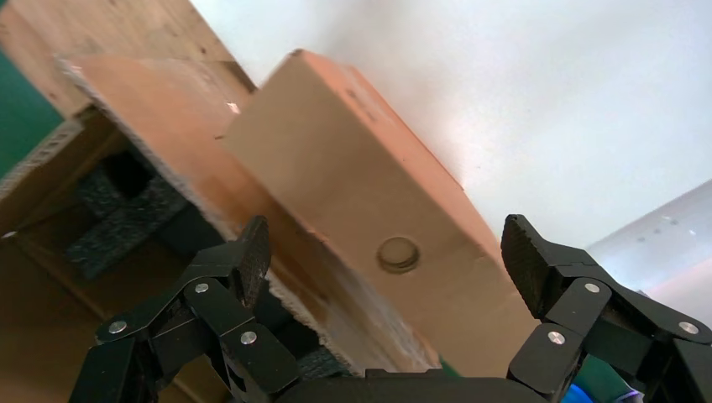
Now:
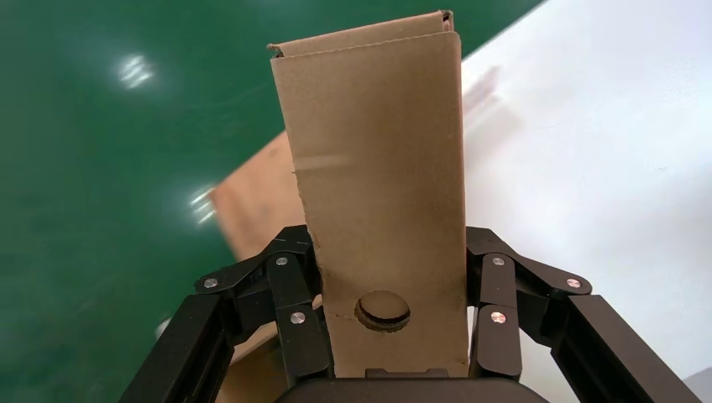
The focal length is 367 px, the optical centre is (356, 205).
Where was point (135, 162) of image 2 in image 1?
out of view
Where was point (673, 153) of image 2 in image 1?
out of view
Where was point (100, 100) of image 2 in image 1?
out of view
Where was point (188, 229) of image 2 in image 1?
out of view
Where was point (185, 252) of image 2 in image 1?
out of view
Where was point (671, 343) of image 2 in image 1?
[618, 195]
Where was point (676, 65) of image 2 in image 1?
out of view
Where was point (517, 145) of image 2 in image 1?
out of view
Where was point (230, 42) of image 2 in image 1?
out of view
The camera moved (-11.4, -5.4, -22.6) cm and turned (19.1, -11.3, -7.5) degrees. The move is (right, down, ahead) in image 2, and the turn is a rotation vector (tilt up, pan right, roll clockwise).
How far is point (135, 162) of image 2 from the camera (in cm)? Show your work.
Same point in image 1: out of view, so can't triangulate
Depth ≈ 72.1 cm
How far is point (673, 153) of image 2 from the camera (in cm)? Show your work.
Same point in image 1: out of view, so can't triangulate
Depth ≈ 51.8 cm
